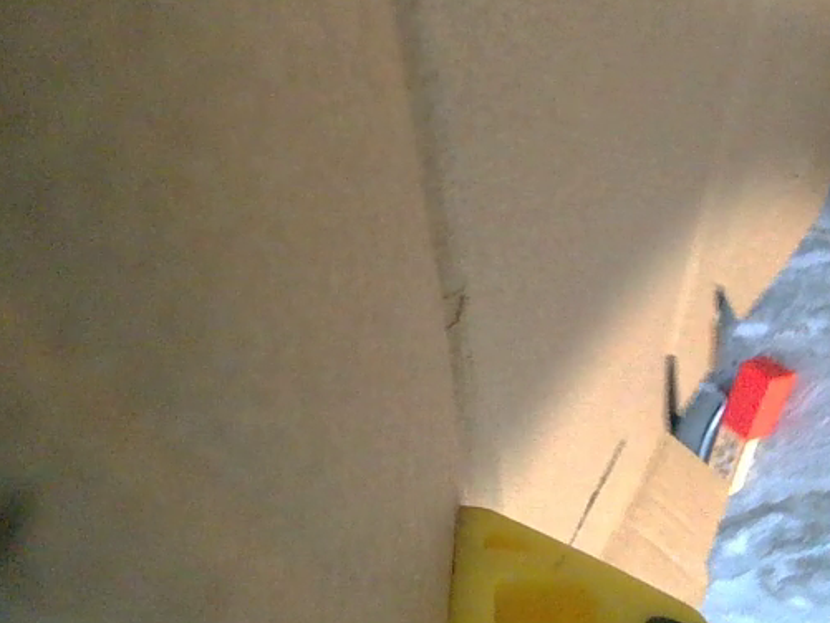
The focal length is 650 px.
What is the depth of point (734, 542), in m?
0.573
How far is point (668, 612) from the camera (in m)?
0.064
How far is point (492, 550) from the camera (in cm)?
8.0
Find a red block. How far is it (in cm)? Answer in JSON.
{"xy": [762, 386], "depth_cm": 50.0}
